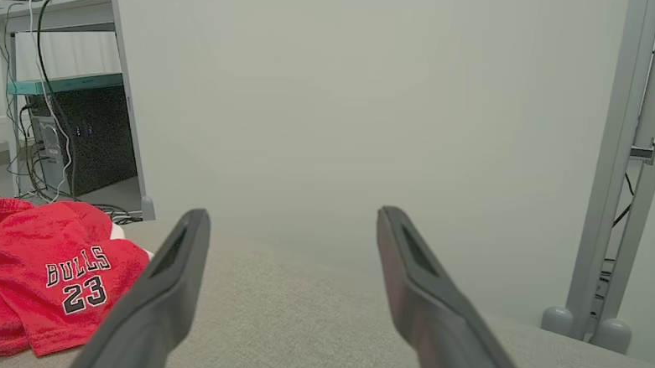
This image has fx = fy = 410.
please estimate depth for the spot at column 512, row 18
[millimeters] 556mm.
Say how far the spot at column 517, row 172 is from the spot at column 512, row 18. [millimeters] 213mm.
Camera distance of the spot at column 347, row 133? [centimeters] 72.3cm.
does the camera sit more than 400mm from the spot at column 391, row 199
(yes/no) Yes.
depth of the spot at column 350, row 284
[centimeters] 47.9cm.
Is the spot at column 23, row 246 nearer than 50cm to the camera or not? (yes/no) Yes.
